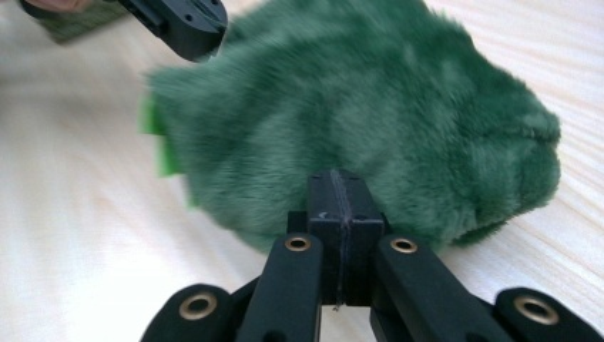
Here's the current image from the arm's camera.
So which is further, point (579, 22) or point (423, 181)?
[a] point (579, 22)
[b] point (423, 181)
[a] point (579, 22)
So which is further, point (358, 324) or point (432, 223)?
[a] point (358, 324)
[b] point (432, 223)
[a] point (358, 324)
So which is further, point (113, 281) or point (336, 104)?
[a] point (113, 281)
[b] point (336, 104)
[a] point (113, 281)
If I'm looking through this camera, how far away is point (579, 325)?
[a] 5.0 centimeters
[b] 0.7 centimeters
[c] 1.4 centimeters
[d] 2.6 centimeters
[a] 5.0 centimeters
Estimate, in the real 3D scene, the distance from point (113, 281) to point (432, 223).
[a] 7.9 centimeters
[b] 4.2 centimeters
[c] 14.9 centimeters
[c] 14.9 centimeters
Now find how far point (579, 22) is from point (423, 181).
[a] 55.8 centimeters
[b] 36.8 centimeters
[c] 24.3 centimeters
[c] 24.3 centimeters
